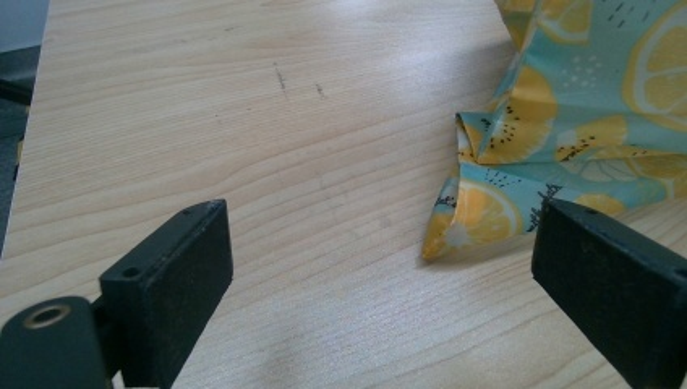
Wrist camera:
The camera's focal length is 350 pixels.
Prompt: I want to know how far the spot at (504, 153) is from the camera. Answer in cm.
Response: 16.0 centimeters

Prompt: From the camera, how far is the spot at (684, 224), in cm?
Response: 16.0 centimeters

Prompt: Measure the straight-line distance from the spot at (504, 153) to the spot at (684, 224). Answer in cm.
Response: 8.9 centimeters

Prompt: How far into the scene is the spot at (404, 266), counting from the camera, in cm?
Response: 15.2 centimeters

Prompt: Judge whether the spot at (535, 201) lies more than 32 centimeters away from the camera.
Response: nope

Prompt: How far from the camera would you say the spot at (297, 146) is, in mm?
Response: 193 millimeters

